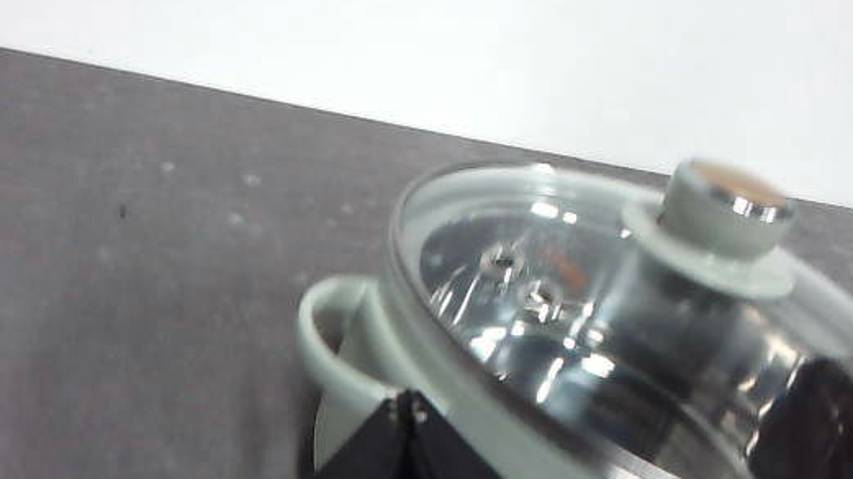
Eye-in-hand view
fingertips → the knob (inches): 7.3
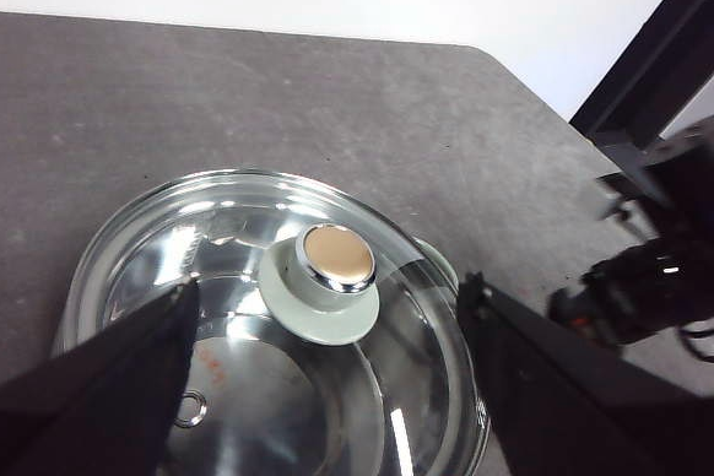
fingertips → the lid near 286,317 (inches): 5.9
